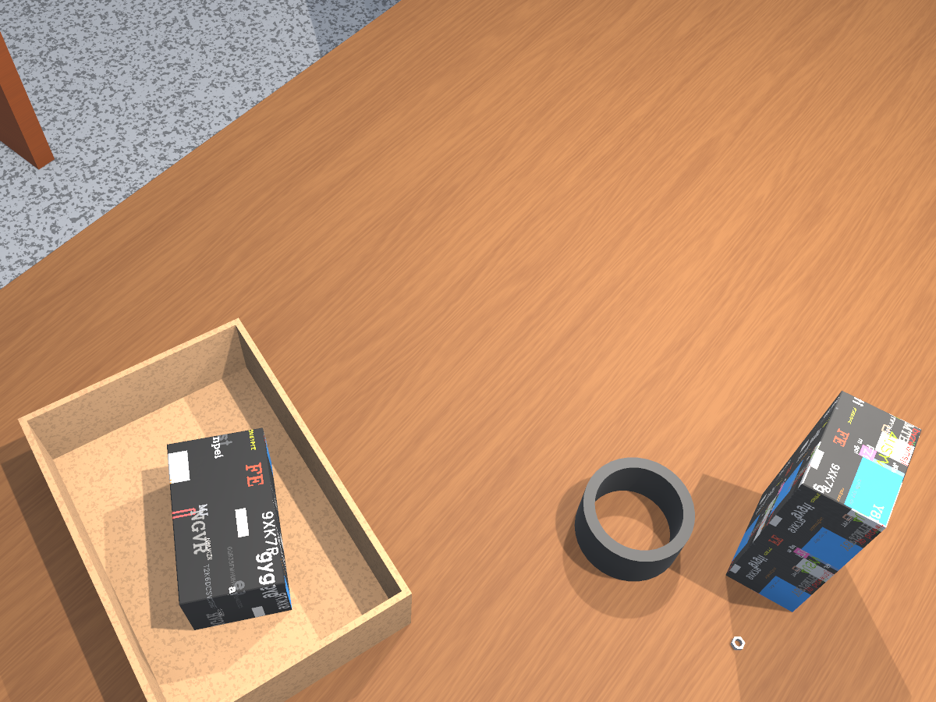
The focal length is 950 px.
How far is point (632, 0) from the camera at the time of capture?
126.0cm

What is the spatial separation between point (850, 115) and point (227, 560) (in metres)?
0.901

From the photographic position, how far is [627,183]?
3.543 ft

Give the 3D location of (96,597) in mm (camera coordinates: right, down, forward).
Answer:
(-308, 204, 789)

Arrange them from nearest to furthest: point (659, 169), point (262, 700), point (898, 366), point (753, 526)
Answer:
1. point (262, 700)
2. point (753, 526)
3. point (898, 366)
4. point (659, 169)

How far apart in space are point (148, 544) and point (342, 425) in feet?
0.648

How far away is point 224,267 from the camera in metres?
0.981

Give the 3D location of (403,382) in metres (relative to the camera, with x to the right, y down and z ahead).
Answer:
(-0.062, 0.031, 0.919)

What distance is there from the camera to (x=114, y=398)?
83.4cm

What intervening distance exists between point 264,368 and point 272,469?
0.096 meters

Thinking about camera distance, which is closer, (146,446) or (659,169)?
(146,446)

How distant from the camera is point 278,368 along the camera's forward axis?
91.9cm

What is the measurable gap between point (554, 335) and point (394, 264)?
18.5 centimetres

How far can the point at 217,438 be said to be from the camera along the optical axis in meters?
0.798

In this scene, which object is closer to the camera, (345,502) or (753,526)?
(345,502)

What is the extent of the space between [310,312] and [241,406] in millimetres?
125

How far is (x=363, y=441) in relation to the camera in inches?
34.72

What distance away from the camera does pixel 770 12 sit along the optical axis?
49.76 inches

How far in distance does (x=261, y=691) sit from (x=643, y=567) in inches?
12.63

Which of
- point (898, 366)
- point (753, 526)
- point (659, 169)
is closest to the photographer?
point (753, 526)

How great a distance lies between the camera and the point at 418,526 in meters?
0.840

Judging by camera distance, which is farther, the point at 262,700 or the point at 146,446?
the point at 146,446

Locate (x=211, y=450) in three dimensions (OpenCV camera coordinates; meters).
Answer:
(-0.213, 0.083, 0.792)
